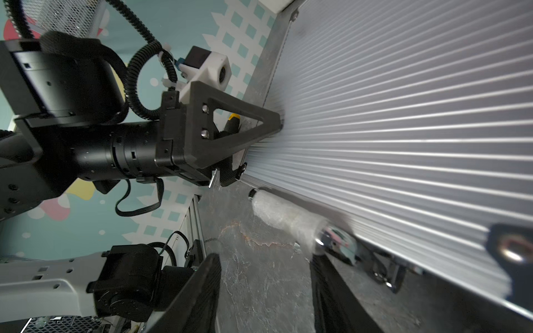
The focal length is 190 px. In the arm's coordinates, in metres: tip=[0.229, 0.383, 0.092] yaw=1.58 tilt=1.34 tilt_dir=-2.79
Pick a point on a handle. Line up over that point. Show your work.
Handle: pixel (285, 214)
Where the gripper would land: (355, 285)
Error right in the image ≈ 0.014 m (as if seen from straight overhead; perspective puts the point's pixel left of the landing spot)
Error up in the image ≈ 0.023 m
Image right, in the arm's axes = (cos(yaw), sin(yaw)) = (cos(1.58), sin(1.58)) = (-0.009, 1.000)
Image up, in the arm's axes = (-sin(yaw), cos(yaw)) = (-1.000, -0.009)
Move = error right × image right + error up × image up = 0.014 × (-0.009, 1.000) + 0.023 × (-1.000, -0.009) = (-0.023, 0.014) m
Target = tip + move = (0.229, 0.383) + (-0.023, 0.014) = (0.206, 0.397) m
Distance to move = √((-0.023)² + 0.014²) = 0.027 m
Already lined up (within 0.02 m)? 0.027 ≥ 0.02, so no
